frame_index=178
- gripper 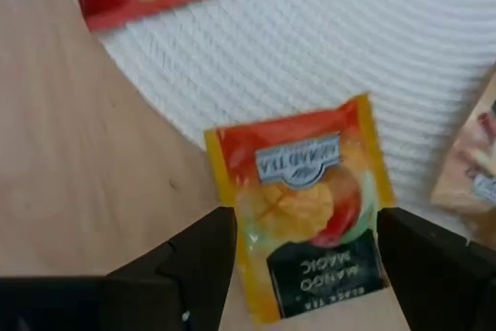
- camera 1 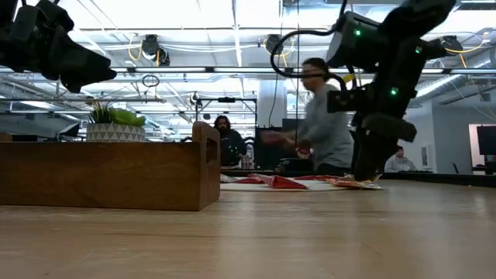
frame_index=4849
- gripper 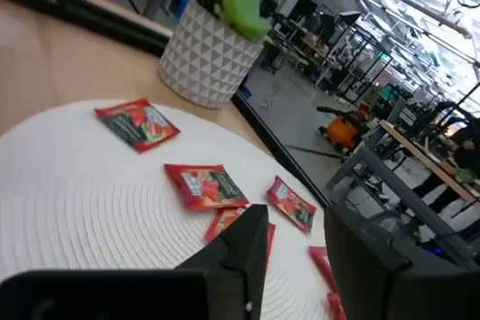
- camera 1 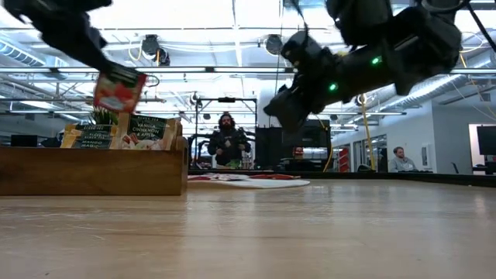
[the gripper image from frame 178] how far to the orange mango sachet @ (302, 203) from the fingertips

0.5cm

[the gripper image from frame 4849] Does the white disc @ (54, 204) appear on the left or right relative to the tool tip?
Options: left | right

left

